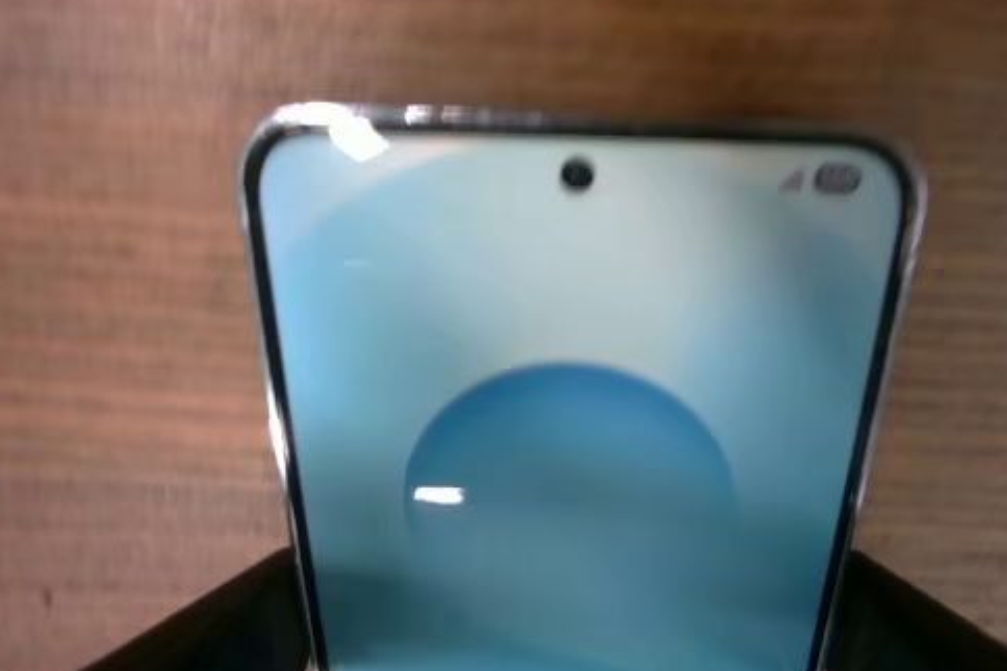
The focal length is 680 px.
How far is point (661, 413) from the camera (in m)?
0.078
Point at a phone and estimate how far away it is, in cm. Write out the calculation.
Pixel: (580, 303)
Opposite edges: (272, 409), (875, 423)
Apparent size = √((875 - 272)² + (423 - 409)²) = 603 px
Real size ≈ 7.1 cm
Depth = focal length × real size / apparent size = 680 × 7.1 / 603 = 8.0 cm
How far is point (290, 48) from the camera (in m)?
0.074
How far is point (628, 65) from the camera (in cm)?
7.4
